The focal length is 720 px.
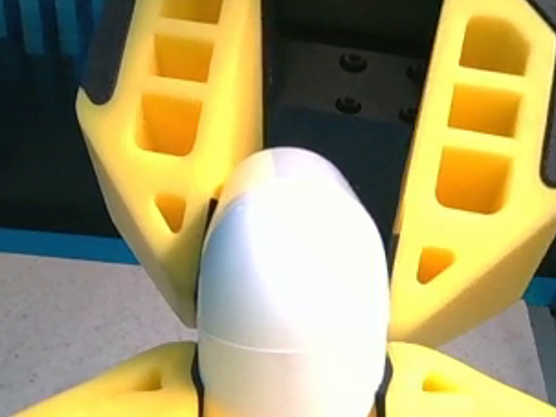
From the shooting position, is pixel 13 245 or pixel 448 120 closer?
pixel 448 120

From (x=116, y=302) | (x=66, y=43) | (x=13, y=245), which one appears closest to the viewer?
(x=116, y=302)

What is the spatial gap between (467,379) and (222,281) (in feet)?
0.101

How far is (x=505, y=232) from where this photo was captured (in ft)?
0.351

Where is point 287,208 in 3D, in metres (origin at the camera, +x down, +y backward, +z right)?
(0.000, -0.077, 0.001)

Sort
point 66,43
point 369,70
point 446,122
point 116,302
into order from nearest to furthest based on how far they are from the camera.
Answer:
point 446,122 < point 369,70 < point 116,302 < point 66,43

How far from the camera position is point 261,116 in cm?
14.9

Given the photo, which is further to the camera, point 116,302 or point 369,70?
point 116,302

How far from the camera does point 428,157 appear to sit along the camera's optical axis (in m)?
0.110

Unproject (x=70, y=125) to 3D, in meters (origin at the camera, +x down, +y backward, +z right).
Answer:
(-0.095, -0.813, -0.237)

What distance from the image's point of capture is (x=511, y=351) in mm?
638

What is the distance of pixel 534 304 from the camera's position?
758 millimetres

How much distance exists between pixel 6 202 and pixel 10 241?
0.154 ft

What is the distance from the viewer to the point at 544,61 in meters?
0.113

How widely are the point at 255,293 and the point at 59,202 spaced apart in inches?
32.64

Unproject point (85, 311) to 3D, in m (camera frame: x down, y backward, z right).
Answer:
(0.098, -0.709, -0.187)

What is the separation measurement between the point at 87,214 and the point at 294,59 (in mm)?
728

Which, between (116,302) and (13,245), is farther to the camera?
(13,245)

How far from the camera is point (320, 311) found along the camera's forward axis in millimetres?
72

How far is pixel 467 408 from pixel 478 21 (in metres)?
0.067

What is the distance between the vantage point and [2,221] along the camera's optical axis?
0.890 meters

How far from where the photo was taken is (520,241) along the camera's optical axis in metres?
0.107

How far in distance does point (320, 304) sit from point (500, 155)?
5.1 centimetres
